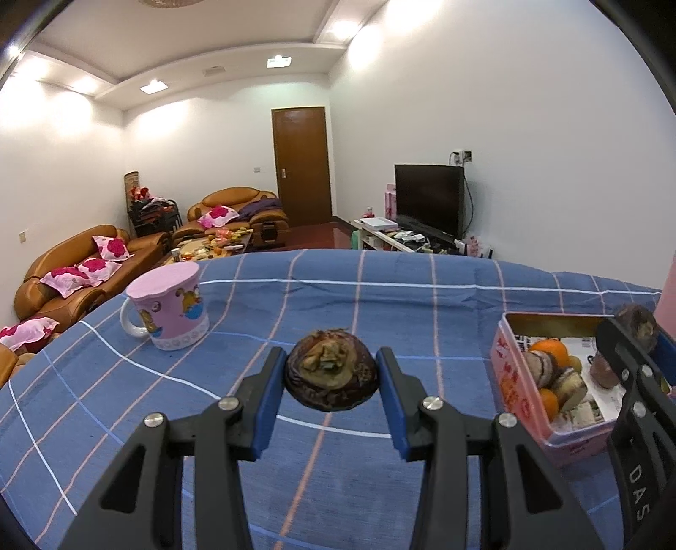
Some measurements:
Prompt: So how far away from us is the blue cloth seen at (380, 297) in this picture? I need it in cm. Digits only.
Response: 29.4

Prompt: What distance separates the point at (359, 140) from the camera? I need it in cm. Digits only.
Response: 286.4

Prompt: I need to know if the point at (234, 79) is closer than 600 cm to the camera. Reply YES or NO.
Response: YES

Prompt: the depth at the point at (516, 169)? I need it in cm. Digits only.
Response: 98.2

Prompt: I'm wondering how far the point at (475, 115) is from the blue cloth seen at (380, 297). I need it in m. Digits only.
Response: 1.568

